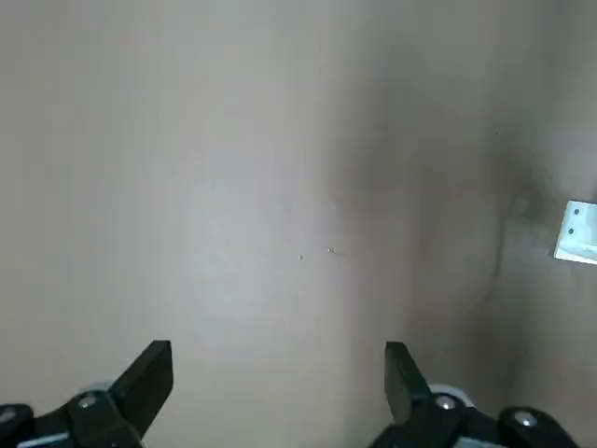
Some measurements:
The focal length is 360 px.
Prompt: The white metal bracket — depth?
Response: Roughly 581 millimetres.

